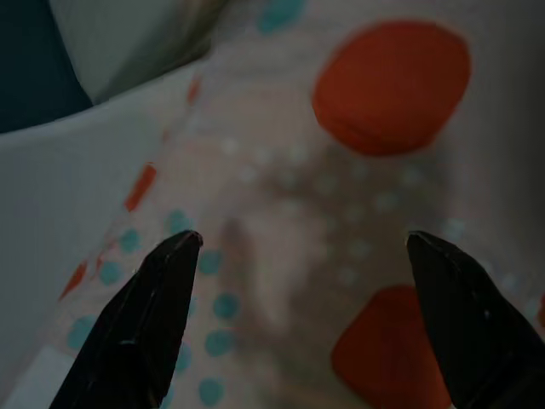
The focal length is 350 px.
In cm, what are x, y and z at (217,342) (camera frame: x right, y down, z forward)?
(-2.8, 6.8, 17.1)

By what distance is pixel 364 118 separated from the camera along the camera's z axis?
0.528 feet

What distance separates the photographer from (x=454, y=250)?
0.09 metres

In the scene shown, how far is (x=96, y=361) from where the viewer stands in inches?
2.55

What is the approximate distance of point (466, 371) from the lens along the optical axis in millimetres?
78

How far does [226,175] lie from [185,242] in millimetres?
80

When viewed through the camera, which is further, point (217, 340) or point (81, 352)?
point (217, 340)

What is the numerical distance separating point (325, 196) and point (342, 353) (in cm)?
7.3

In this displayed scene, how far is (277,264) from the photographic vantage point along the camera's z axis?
0.17m

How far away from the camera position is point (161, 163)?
187 millimetres

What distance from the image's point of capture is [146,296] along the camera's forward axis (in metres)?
0.08

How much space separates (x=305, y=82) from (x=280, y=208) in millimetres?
64

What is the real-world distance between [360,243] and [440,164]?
5.2 centimetres

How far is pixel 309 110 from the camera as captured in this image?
6.72 inches

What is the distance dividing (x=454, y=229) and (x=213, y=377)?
0.436ft

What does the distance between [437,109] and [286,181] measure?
77mm

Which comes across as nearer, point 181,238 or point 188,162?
point 181,238

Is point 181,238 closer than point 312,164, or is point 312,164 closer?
point 181,238

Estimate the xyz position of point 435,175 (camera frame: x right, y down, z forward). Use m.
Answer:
(0.074, -0.014, 0.159)

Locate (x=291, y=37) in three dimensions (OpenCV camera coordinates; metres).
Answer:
(0.009, -0.085, 0.175)

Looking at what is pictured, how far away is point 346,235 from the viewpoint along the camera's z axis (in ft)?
0.55

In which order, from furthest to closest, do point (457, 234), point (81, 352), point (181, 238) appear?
point (457, 234)
point (181, 238)
point (81, 352)

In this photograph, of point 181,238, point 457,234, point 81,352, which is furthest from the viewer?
point 457,234
